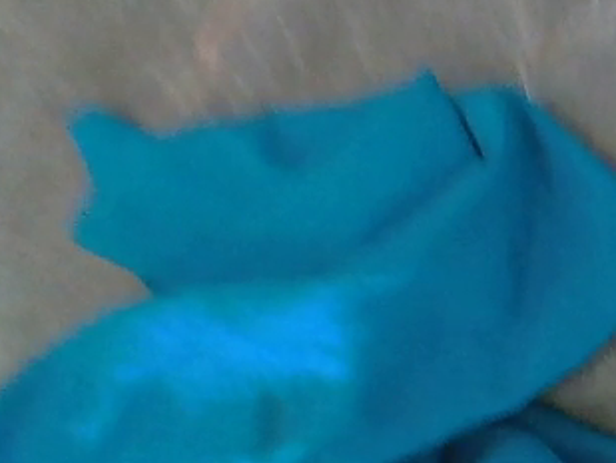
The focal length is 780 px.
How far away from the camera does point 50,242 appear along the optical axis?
1.480 ft

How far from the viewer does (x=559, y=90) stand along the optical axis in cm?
25.6

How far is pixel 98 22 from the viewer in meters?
0.418

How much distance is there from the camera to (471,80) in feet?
0.912

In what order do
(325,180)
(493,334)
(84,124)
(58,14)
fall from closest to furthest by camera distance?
(493,334) < (325,180) < (84,124) < (58,14)

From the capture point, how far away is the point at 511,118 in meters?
0.241

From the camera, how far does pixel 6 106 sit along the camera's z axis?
0.475 meters

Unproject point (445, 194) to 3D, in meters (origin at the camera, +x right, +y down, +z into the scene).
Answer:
(0.043, -0.011, 0.239)

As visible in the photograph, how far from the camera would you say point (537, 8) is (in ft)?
0.857

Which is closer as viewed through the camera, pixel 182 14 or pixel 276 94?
pixel 276 94

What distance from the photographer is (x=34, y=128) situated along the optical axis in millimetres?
458

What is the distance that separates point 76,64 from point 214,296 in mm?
201

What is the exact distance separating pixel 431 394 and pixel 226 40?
0.194 meters

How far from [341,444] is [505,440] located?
52 mm

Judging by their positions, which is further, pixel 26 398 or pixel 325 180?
pixel 26 398

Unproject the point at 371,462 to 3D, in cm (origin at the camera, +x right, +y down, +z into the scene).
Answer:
(2.0, 7.3, 24.3)

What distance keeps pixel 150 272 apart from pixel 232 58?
3.94 inches
